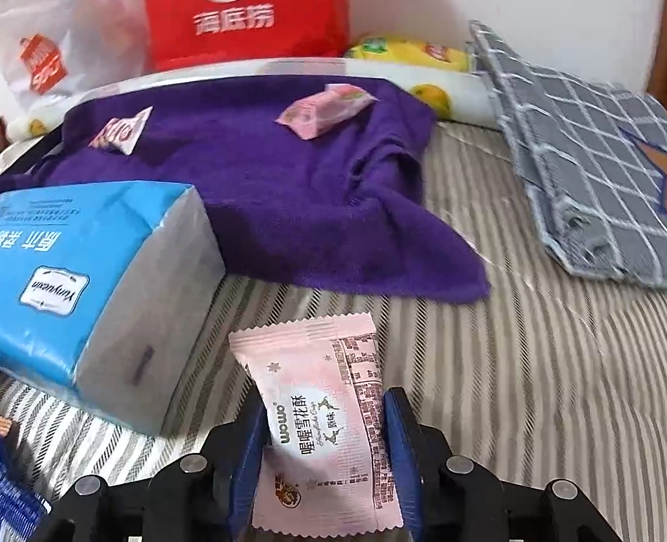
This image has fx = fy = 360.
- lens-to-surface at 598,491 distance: 0.091 metres.
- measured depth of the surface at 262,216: 0.141 metres.
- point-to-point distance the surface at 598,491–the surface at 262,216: 0.176 metres.
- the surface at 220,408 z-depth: 0.121 metres.
